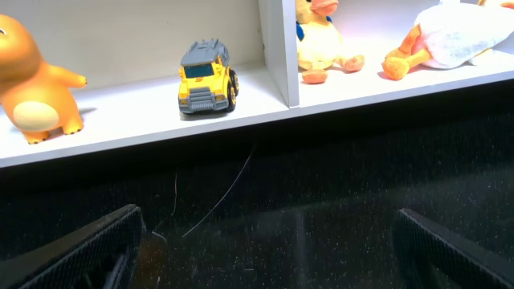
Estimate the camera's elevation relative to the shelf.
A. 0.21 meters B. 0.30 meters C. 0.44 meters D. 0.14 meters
D.
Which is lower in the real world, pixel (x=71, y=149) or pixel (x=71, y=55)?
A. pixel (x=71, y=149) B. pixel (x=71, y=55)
A.
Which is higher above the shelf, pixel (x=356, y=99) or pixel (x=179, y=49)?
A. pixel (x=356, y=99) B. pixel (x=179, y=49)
B.
